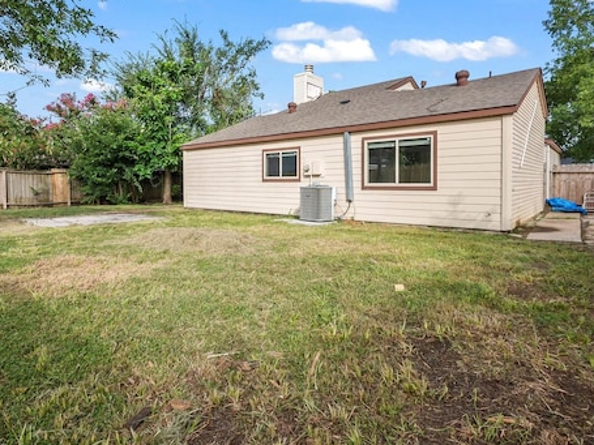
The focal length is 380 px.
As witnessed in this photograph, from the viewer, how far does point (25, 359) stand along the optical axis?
2.33m

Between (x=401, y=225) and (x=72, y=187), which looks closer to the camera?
(x=401, y=225)

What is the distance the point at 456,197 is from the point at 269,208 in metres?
5.44

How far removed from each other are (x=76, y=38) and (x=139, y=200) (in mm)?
9508

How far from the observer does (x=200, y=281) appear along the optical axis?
4.01 meters

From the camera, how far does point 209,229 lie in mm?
7787

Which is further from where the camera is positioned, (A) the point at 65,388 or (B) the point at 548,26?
(B) the point at 548,26

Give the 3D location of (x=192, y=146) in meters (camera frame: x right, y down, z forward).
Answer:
(-3.81, -2.79, 13.67)

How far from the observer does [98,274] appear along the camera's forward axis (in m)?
4.24

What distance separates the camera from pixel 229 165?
12.6 m

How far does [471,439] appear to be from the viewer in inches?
64.5

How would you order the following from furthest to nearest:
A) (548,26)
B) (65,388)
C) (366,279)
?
(548,26) → (366,279) → (65,388)

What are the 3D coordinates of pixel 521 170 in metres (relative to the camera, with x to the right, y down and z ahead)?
(5.08, -1.19, 8.45)

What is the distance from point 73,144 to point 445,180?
45.5 feet

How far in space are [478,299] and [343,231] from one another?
431 cm

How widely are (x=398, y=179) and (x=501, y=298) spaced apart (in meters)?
5.44

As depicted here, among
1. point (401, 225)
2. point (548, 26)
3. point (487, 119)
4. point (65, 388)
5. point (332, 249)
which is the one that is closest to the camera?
point (65, 388)

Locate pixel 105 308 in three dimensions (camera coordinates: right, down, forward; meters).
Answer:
(-1.62, 0.72, 3.20)

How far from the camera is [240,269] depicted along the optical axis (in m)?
4.52

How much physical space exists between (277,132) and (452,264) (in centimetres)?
752

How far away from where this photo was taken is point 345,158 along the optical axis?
9.37 m

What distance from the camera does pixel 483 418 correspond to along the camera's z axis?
5.85ft

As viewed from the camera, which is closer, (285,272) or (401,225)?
(285,272)
